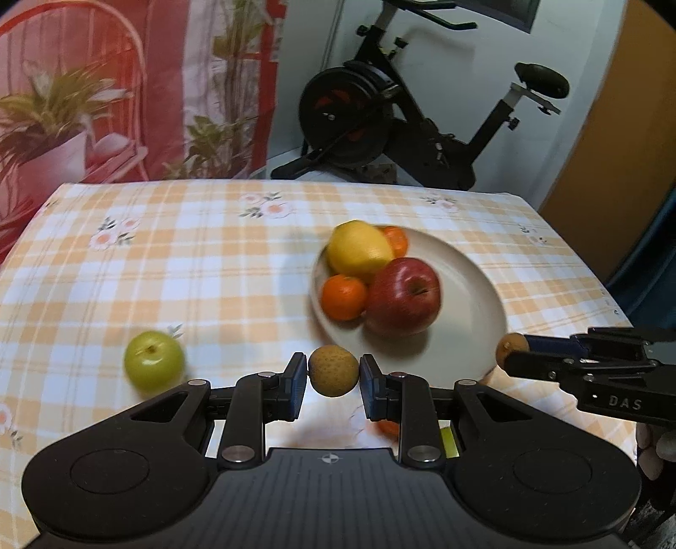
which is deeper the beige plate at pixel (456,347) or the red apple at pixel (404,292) The beige plate.
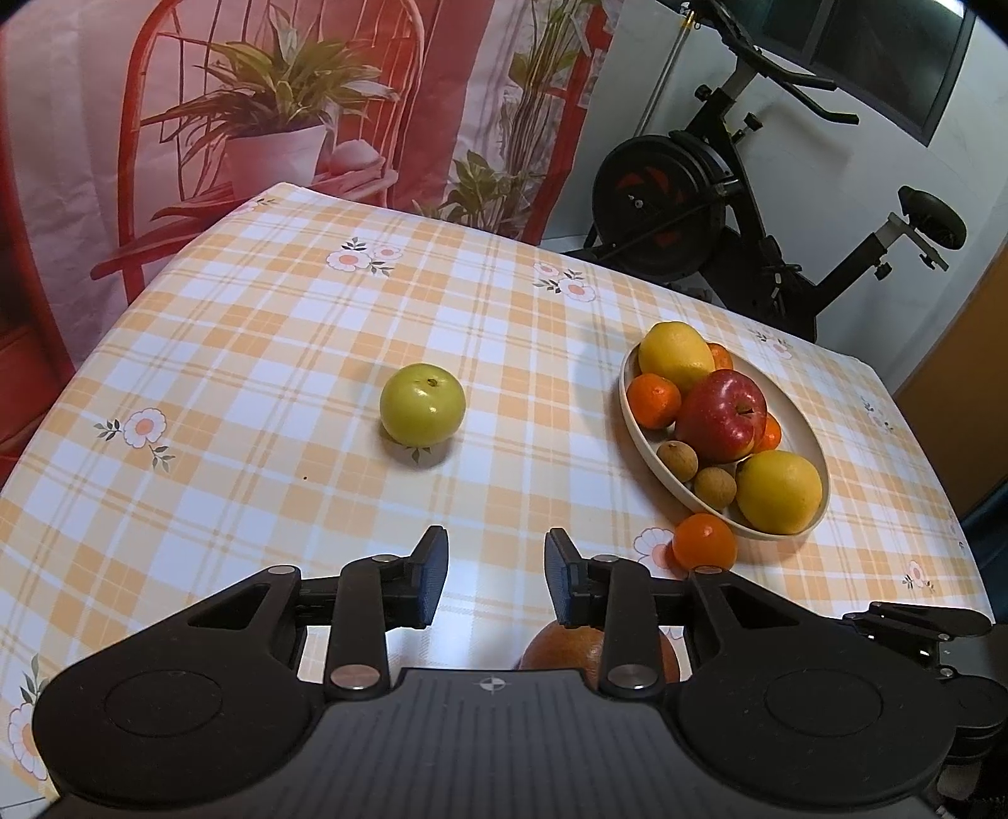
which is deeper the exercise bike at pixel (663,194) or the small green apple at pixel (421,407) The exercise bike.
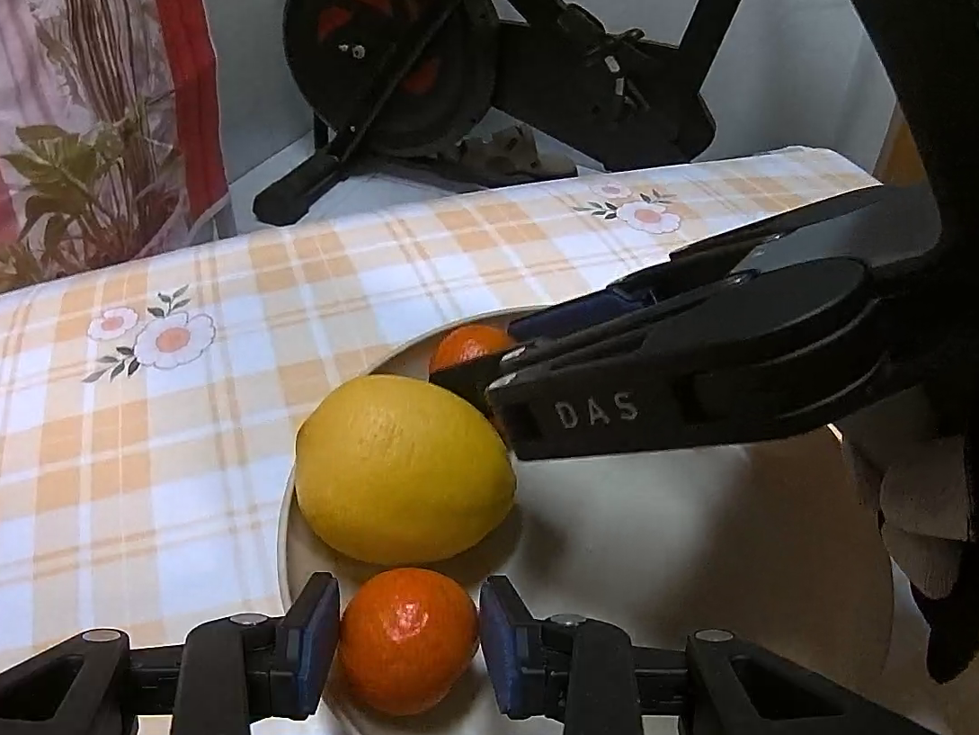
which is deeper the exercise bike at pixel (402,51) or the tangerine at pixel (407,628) The exercise bike.
